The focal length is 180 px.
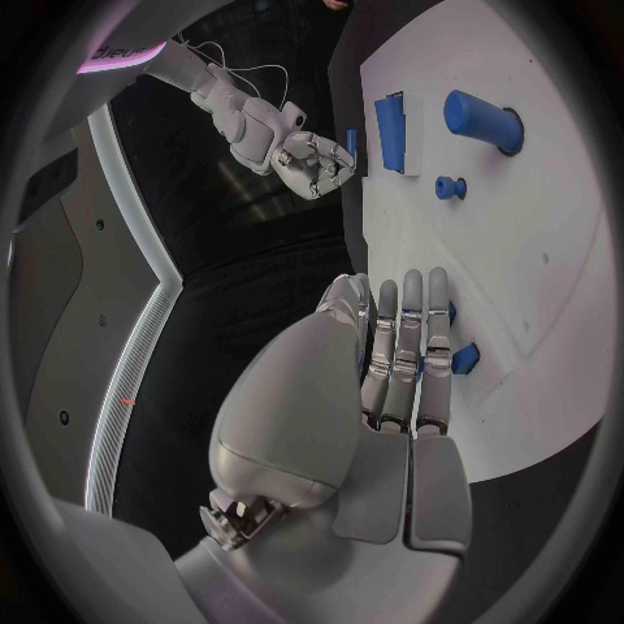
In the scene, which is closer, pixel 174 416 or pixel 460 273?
pixel 460 273

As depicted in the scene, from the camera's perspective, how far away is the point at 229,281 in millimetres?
1191

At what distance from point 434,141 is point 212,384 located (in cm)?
103.7

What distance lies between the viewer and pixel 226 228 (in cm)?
112.2

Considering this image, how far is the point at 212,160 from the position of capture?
814 mm

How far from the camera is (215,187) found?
930mm

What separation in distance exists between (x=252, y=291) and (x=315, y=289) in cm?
41.2

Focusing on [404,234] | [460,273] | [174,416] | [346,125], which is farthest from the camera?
[174,416]

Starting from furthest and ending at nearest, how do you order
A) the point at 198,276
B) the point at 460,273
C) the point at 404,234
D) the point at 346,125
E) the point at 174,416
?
the point at 198,276
the point at 174,416
the point at 346,125
the point at 404,234
the point at 460,273

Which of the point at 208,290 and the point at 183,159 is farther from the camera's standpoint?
the point at 208,290

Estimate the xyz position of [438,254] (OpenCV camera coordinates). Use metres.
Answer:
(0.113, -0.042, 0.129)

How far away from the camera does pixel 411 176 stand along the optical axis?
0.487 ft

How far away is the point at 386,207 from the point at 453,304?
157 millimetres

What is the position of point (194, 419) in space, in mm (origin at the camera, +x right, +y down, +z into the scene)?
(-621, 450, 725)

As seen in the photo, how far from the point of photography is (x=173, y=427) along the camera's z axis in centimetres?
71.6

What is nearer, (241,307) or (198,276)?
(241,307)

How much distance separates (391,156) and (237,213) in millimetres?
1187

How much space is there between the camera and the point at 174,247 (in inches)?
46.55

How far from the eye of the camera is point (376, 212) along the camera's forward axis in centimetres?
25.6

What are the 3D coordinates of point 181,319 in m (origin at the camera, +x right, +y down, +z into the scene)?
(-1.027, 0.044, 1.138)

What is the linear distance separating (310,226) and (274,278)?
0.38 metres

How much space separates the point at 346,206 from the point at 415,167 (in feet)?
1.47

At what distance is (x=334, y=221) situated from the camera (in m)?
1.11
